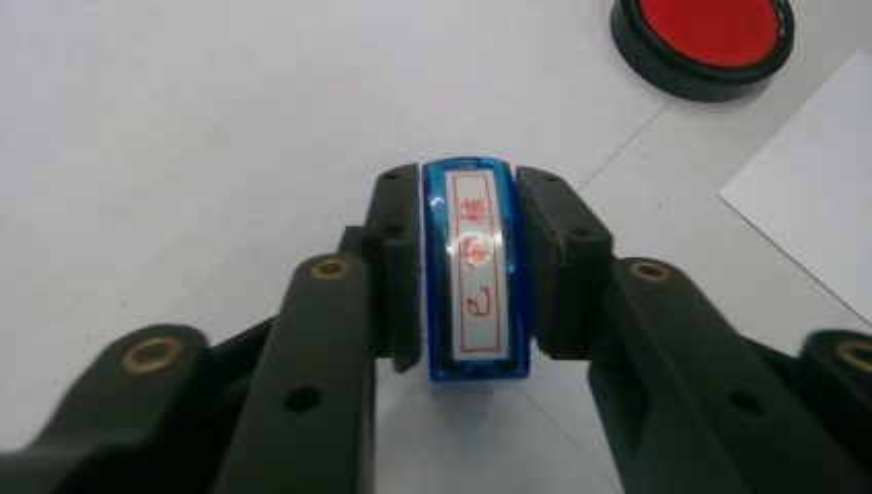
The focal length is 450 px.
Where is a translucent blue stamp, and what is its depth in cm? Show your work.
Pixel: (476, 268)
Opposite edges: (472, 158), (480, 376)
Apparent span = √((480 - 472)² + (376 - 158)²) = 218 px
Real span ≈ 4.8 cm
Distance from the camera = focal length × real span / apparent span = 450 × 4.8 / 218 = 9.9 cm
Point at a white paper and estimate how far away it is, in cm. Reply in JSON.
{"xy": [801, 190], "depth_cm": 16.3}
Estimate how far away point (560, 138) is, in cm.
16.4
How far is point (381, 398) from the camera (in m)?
0.130
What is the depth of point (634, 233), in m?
0.153
